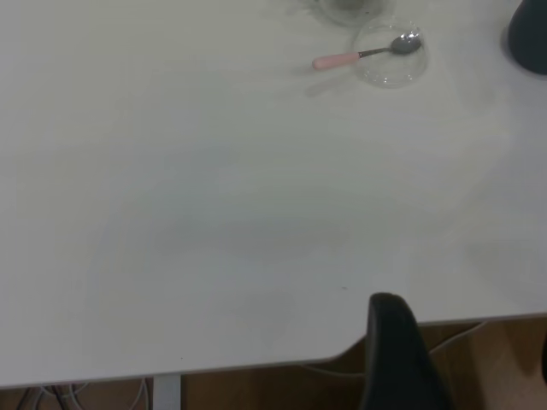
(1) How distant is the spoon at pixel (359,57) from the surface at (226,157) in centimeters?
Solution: 18.5 cm
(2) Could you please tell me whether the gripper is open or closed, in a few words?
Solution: Can't tell; only partly visible
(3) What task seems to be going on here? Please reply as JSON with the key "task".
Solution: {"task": "possibly tableware handling, but unclear from this photo"}
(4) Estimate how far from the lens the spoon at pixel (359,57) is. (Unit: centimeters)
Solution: 57.2 cm
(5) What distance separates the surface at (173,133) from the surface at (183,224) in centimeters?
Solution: 10.3 cm
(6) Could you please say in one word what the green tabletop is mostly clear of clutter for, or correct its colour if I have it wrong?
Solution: White
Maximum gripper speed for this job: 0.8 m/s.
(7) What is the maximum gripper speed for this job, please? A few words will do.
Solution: 0.8 m/s
